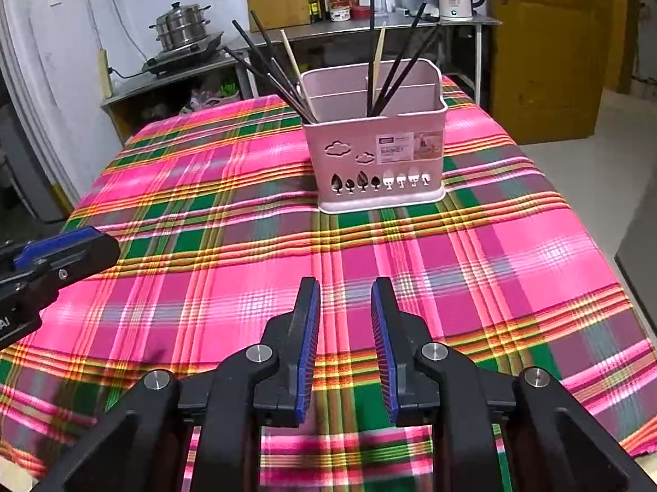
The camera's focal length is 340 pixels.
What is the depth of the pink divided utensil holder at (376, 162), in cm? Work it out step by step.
Real size ≈ 13.9 cm
Edges: (307, 143), (444, 127)
Size in the image = √((444 - 307)² + (143 - 127)²) = 138 px
Depth = focal length × real size / size in the image = 340 × 13.9 / 138 = 34.2 cm
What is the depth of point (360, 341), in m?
0.256
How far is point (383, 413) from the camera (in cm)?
20.7
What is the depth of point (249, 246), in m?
0.360
